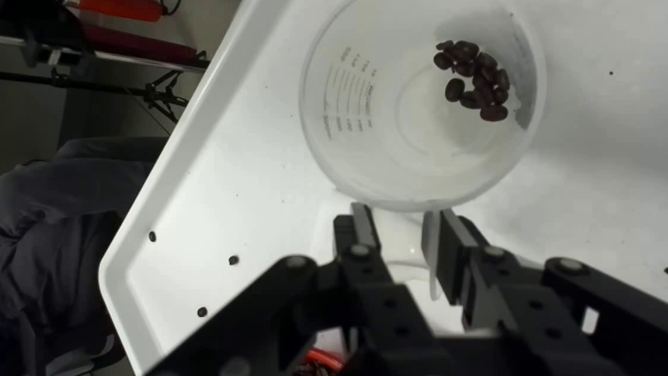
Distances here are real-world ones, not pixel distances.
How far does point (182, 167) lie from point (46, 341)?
0.860 m

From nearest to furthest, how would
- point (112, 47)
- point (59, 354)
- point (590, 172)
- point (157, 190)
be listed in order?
point (590, 172), point (112, 47), point (157, 190), point (59, 354)

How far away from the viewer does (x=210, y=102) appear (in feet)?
1.173

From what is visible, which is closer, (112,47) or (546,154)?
(546,154)

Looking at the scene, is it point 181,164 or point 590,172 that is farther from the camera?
point 181,164

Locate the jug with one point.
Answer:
[353, 161]

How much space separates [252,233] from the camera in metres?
0.357

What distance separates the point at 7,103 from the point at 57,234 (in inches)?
52.77

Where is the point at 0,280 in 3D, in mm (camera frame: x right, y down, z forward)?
(-847, 235, 1072)

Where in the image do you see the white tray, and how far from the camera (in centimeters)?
(217, 180), 38.0 centimeters

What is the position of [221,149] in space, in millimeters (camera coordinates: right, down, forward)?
(-99, -34, 375)

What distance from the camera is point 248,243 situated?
0.361 m

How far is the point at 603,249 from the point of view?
0.685 ft

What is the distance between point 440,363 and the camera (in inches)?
3.11

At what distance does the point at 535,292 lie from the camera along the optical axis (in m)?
0.104

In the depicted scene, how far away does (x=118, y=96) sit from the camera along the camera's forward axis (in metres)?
2.016

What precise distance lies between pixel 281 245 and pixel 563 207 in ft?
0.653

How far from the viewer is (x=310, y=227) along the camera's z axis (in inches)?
12.53

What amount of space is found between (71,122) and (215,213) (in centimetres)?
219.3
